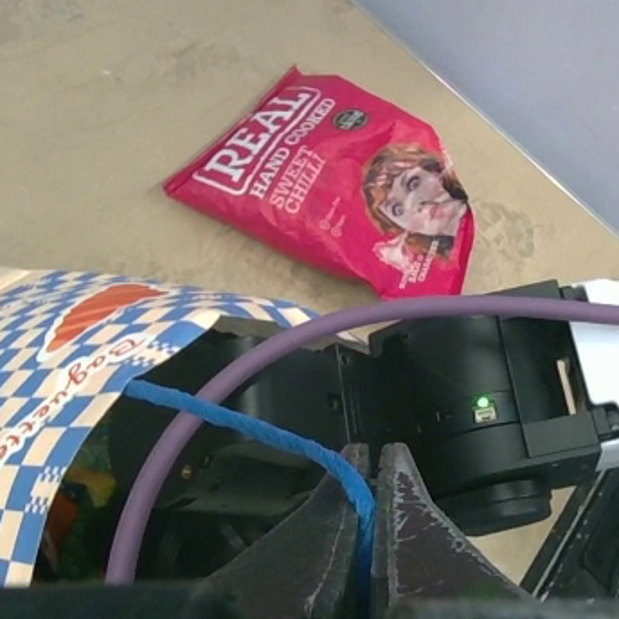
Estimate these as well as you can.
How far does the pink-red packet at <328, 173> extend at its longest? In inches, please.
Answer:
About 9.0 inches, I think.
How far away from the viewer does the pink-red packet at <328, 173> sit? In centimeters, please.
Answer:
Looks like 58.3 centimeters.
